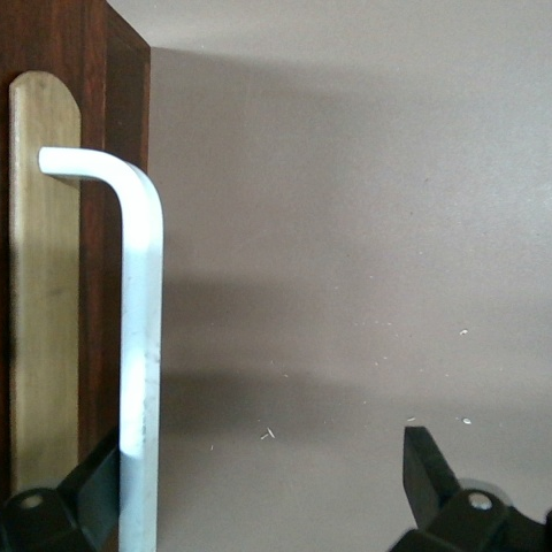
lateral correction for the handle seen at (127, 178): left
Fingers up or down in cam image for the handle seen at (127, 178): up
the handle seen at (127, 178) depth from viewpoint: 128 millimeters
